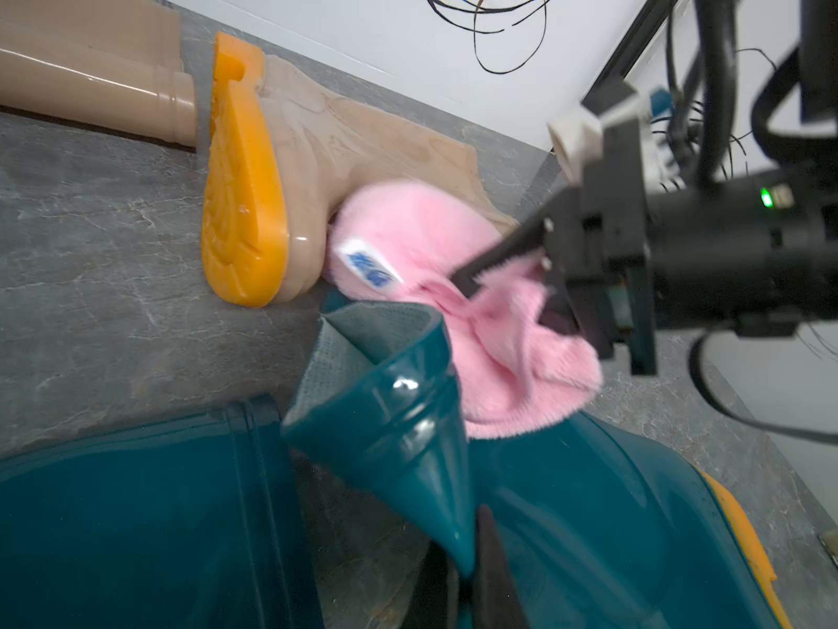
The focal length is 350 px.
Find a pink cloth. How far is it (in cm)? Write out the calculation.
Location: (404, 232)
Endpoints: (365, 187), (568, 415)
Apparent size = sqrt((568 - 365)^2 + (415 - 187)^2) = 305 px
True size ≈ 15.8 cm
Depth = focal length * true size / apparent size = 350 * 15.8 / 305 = 18.1 cm
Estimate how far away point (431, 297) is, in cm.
18.0
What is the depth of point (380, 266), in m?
0.176
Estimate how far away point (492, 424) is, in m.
0.159
